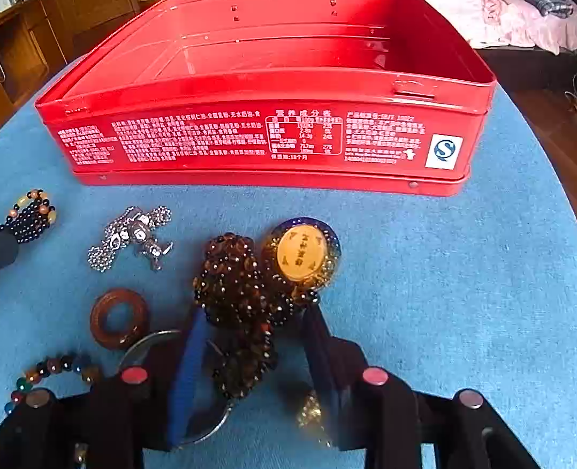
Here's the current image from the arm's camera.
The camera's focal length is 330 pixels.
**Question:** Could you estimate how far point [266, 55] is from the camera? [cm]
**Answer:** About 30.3 centimetres.

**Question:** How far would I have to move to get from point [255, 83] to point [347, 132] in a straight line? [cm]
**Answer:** About 4.5 centimetres.

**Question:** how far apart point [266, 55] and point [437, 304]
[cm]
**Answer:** About 28.6 centimetres.

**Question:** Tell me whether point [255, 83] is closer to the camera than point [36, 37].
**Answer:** Yes.

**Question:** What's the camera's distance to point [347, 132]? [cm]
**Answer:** About 14.1 centimetres.

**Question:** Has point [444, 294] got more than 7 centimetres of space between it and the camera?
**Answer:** Yes.

